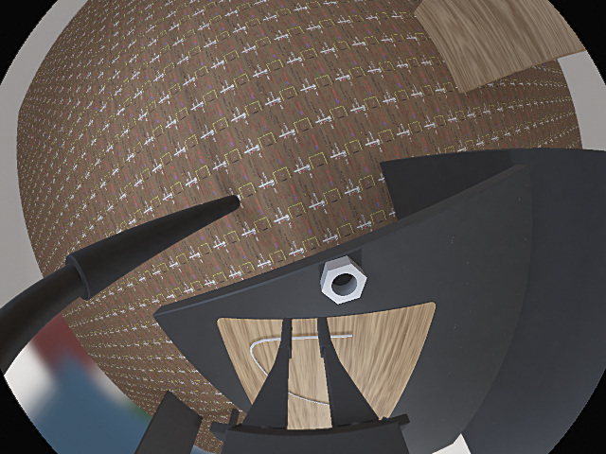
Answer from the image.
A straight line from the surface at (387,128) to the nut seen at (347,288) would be 1098 mm long.
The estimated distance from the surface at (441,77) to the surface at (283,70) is 1022 mm.
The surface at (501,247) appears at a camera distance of 199 mm.
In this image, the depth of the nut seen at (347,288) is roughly 199 mm.
